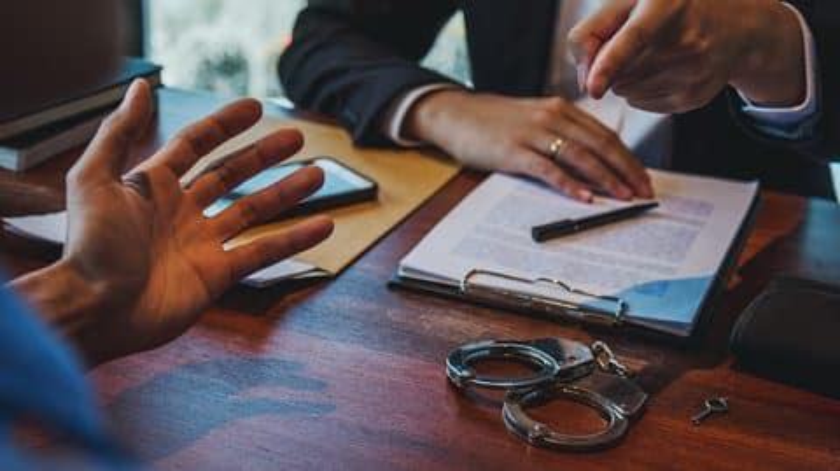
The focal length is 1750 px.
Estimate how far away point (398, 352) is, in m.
1.168
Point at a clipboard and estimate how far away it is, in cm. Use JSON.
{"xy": [578, 309], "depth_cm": 121.7}
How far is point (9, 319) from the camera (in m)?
0.656
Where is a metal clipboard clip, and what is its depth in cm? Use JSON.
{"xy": [543, 300], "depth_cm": 122.5}
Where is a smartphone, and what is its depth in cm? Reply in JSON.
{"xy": [317, 202], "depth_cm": 137.0}
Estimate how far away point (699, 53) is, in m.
1.279
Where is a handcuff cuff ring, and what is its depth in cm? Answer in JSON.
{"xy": [522, 352], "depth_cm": 115.9}
